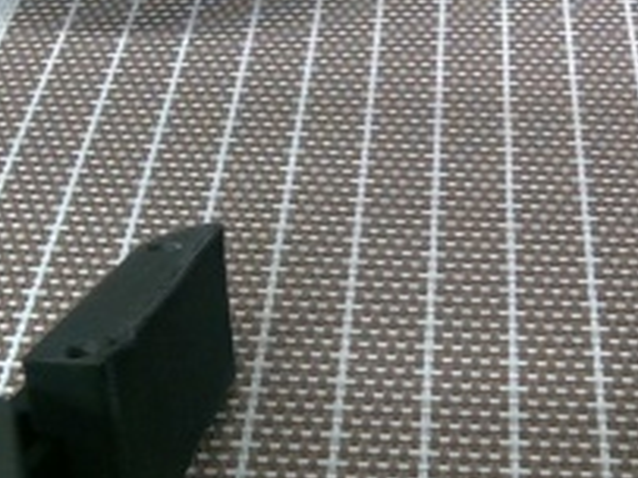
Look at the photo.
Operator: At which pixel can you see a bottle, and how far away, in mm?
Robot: I can't answer that: there isn't a bottle in the photo.
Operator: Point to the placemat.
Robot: (457,86)
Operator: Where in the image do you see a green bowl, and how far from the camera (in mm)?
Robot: I'd need a view that shows the green bowl, and this one doesn't.
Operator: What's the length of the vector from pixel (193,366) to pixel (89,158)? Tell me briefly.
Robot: Pixel (89,158) lies at a distance from pixel (193,366) of about 63 mm.
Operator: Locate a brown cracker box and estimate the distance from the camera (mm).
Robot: I can't find the brown cracker box in this picture.
